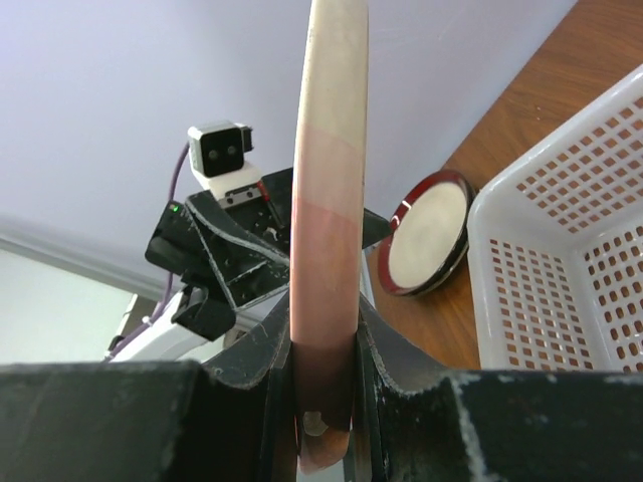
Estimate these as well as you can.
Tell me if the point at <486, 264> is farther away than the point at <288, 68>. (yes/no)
no
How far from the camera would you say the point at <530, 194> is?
36 cm
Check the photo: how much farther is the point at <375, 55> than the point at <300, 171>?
50 cm
